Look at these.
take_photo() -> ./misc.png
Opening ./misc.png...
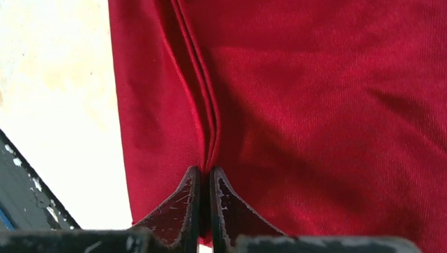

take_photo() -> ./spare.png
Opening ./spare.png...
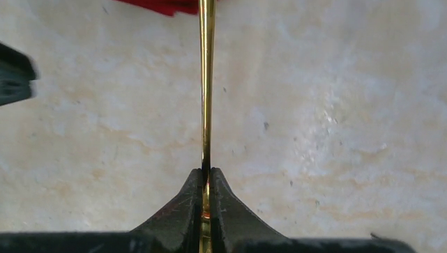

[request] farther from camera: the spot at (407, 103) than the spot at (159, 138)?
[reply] no
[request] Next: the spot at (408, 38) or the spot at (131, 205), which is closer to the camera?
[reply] the spot at (408, 38)
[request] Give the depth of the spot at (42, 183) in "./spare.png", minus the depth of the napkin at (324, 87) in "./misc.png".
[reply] 7.0 inches
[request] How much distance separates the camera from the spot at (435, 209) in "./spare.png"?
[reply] 9.8 inches
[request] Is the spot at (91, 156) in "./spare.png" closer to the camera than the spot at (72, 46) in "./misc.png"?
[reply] no
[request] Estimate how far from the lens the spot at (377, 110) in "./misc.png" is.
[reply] 4.6 inches
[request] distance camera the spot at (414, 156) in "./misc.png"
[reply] 4.4 inches
